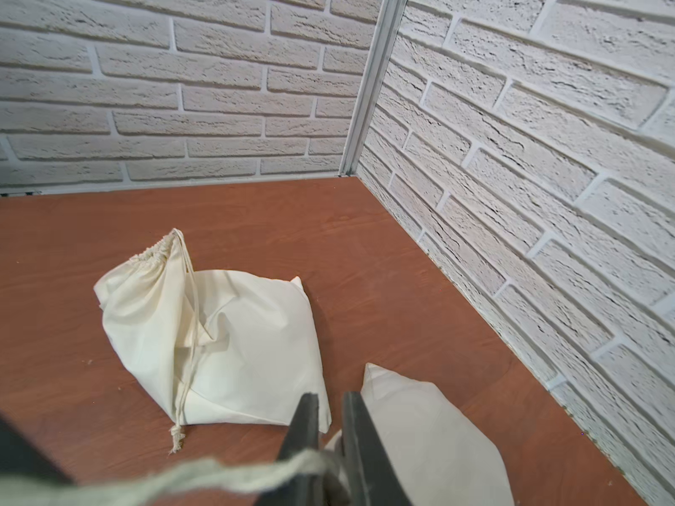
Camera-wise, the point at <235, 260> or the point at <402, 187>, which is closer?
That's the point at <235, 260>.
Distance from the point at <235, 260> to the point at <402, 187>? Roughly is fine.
Around 39 cm.
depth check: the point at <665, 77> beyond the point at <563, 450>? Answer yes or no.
No
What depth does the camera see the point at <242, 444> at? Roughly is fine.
Depth: 28 cm.
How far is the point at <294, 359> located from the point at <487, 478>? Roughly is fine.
Approximately 22 cm.
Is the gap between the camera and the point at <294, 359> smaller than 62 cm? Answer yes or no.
Yes
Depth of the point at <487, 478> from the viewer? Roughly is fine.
Looks like 29 cm.
